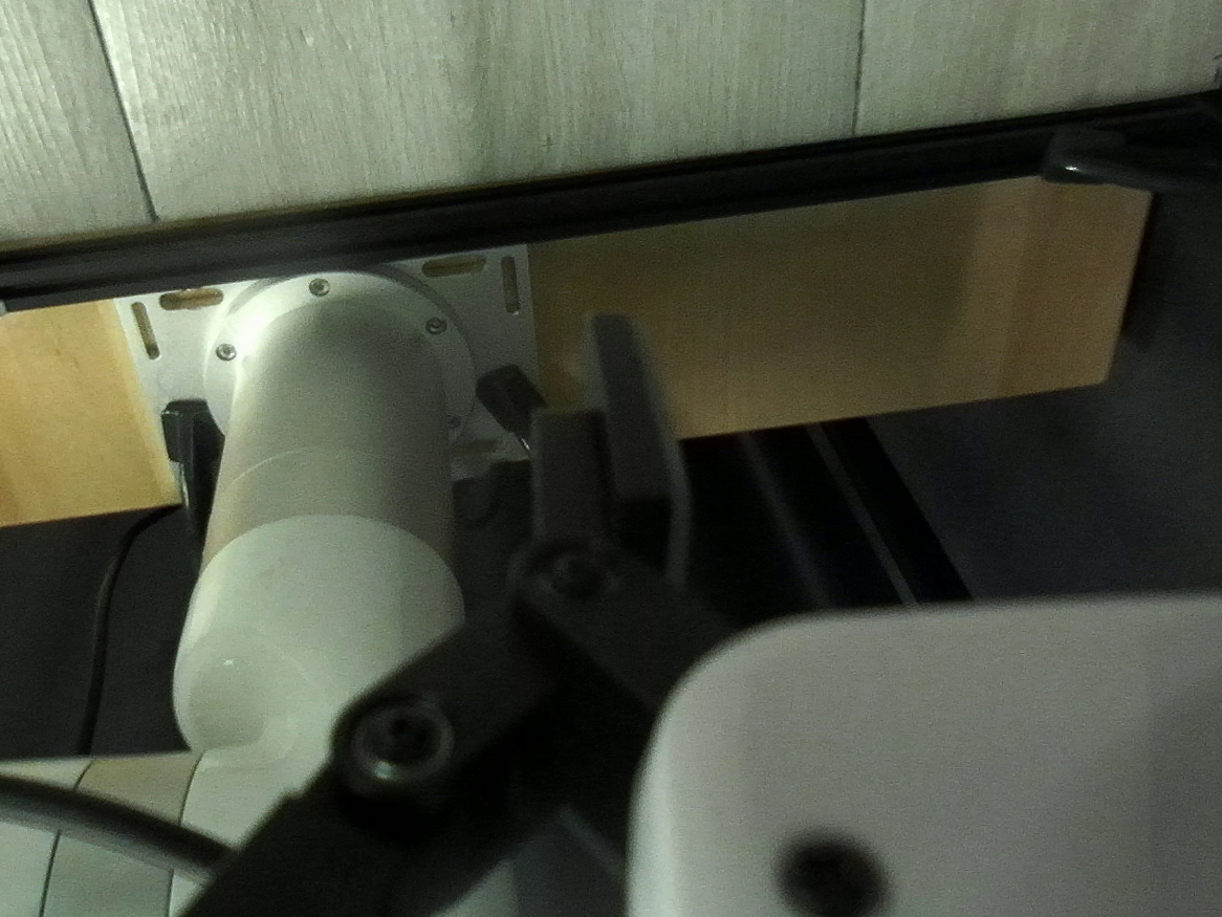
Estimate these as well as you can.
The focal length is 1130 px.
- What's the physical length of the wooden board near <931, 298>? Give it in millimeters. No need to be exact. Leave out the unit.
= 285
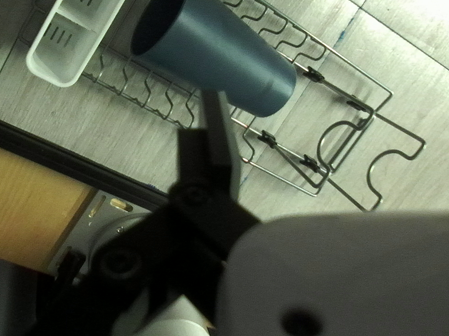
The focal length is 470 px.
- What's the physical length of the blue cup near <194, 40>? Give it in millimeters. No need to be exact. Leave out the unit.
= 160
